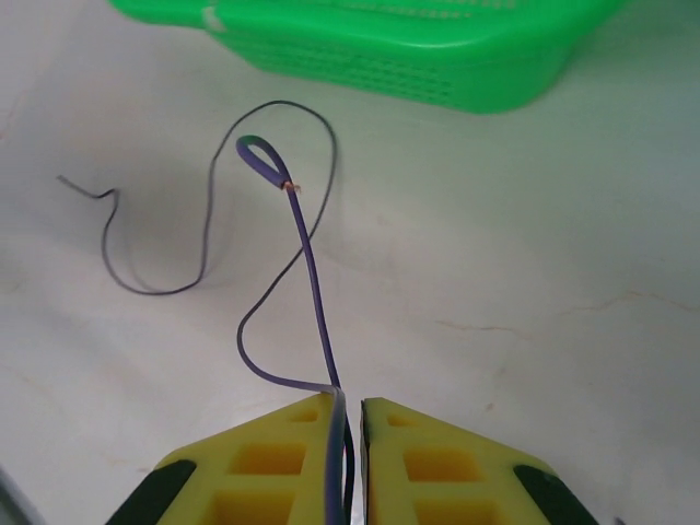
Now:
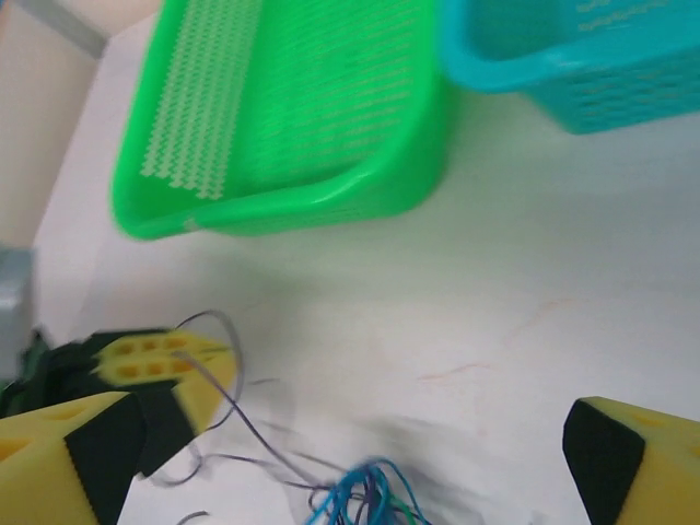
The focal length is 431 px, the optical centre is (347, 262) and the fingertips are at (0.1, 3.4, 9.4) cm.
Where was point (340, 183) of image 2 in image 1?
[471, 31]
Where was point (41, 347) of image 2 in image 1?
out of view
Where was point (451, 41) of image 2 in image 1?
out of view
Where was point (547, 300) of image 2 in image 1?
[630, 289]
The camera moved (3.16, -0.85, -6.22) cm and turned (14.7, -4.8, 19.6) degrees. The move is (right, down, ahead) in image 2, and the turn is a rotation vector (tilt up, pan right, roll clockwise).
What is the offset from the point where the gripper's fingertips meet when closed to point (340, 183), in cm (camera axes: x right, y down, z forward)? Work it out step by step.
Match in image 1: (471, 31)
Lens distortion: small
Without the rotation = (471, 31) rotated by (-14.7, 4.8, -19.6) degrees = (435, 123)
Disparity in x = 435 - 340 = 95 px
Pixels from centre = 435 - 347 = 88 px
Depth = (focal length × move right - pixels from centre × move ahead) / disparity = (431 × 3.16 - 88 × (-6.22)) / 95 = (1361.96 - (-547.36)) / 95 = 1909.32 / 95 = 20.1 cm
Right of the camera = (x - centre x) × depth / focal length = (340 - 347) × 20.1 / 431 = -0.3 cm
Down from the camera = (y - centre y) × depth / focal length = (183 - 262) × 20.1 / 431 = -3.7 cm
From the fingertips = (right, down, depth) - fingertips = (-0.3, -3.7, 20.1) - (0.1, 3.4, 9.4) = (-0.4, -7.1, 10.7) cm
Would the fingertips close on that exact spot? no
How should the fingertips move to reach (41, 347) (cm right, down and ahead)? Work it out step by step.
Match in image 1: out of view, so can't triangulate
Estimated depth ≈ 21.8 cm
Right of the camera ≈ -15.7 cm
Down from the camera ≈ 4.3 cm
From the fingertips = (right, down, depth) - fingertips = (-15.7, 4.3, 21.8) - (0.1, 3.4, 9.4) = (-15.8, 0.9, 12.4) cm
Would the fingertips close on that exact spot? no
